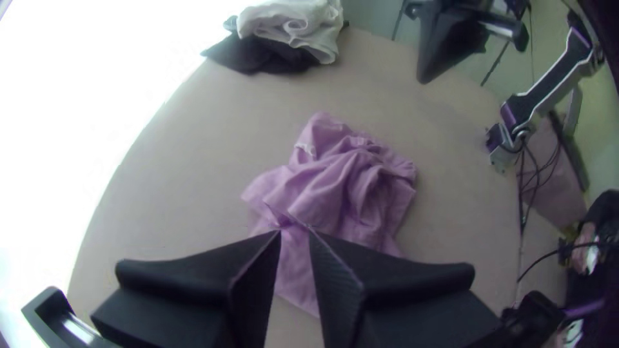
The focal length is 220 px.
(1) Tell me the distance from the viewpoint to the surface at (443, 58).
Solution: Approx. 149 mm
(2) For this image, is the t-shirt at (351, 183) less than 110 mm away from the camera? Yes or no?
Solution: No
(3) Any idea how far the t-shirt at (351, 183) is from the surface at (284, 171)?
Solution: Approx. 71 mm
(4) Checking: how far is the surface at (138, 33) from my camera right now?
Solution: Approx. 316 mm
(5) What's the depth of the surface at (284, 171) in this frame?
Solution: Approx. 229 mm
(6) Which is farther from the spot the photo was taken from, the surface at (218, 92) or the surface at (260, 225)?
Solution: The surface at (218, 92)
